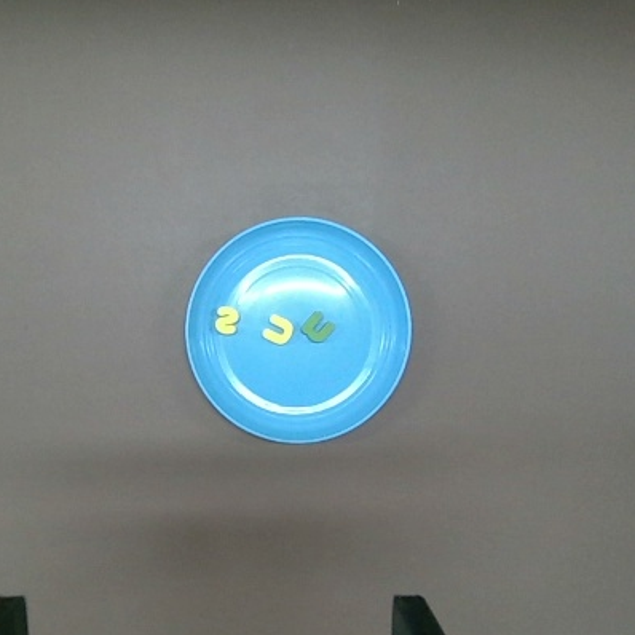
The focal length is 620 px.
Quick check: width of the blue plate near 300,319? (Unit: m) 0.197 m
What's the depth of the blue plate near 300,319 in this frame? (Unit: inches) 21.9 in
